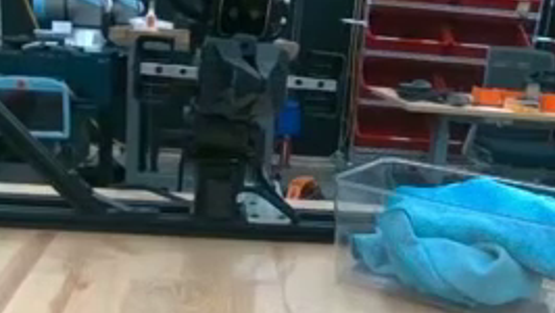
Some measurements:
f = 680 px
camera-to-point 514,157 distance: 3486 mm
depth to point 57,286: 589 mm
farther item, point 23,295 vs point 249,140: point 249,140
